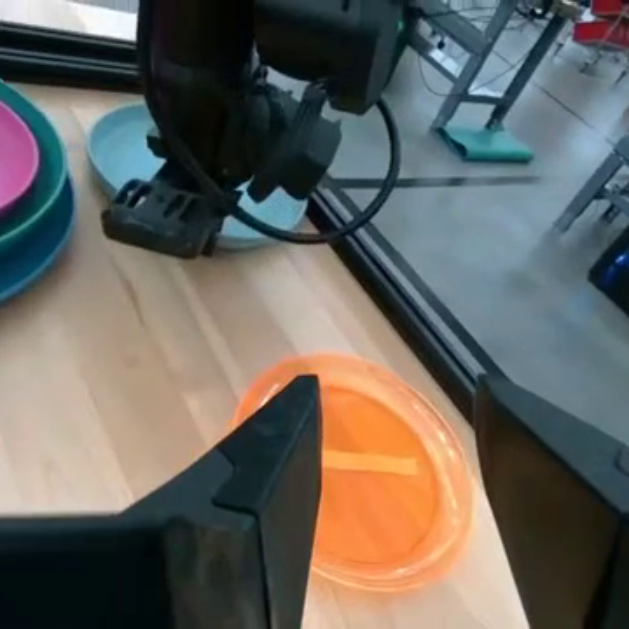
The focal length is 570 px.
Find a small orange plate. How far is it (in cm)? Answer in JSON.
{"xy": [395, 500], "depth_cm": 34.4}
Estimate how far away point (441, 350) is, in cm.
44.0
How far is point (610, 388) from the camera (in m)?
2.346
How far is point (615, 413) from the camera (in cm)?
224.1
